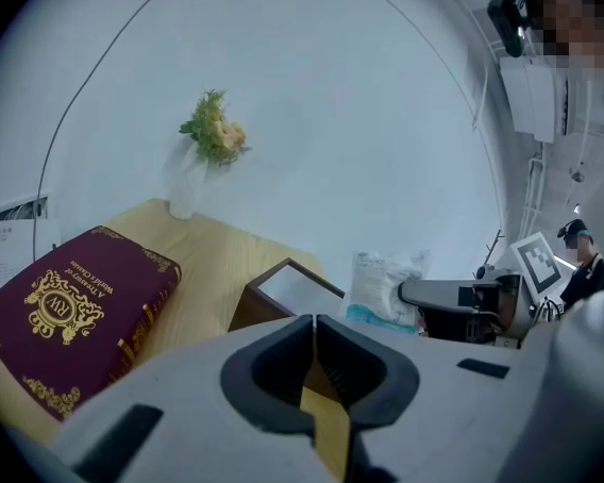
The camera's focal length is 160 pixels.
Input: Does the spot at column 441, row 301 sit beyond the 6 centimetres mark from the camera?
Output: Yes
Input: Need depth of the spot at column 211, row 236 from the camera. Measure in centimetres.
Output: Around 39.9 centimetres
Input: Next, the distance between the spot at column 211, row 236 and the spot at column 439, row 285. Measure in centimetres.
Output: Around 47.1 centimetres
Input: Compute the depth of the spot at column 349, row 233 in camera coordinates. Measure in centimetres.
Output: Around 65.9 centimetres
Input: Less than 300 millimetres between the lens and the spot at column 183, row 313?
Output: Yes
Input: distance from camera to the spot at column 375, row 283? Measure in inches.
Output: Around 6.5 inches
